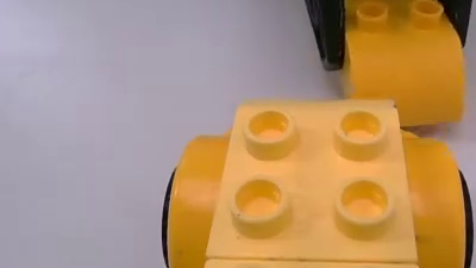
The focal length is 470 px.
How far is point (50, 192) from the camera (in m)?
0.127
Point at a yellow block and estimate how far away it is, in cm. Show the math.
Location: (404, 57)
Edge pixels: (346, 49), (462, 49)
Size in the image = 462 - 346 = 116 px
Actual size ~ 3.3 cm
Distance from the camera = focal length * actual size / size in the image = 470 * 3.3 / 116 = 13.4 cm
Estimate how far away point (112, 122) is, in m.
0.145
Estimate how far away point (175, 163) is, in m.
0.133
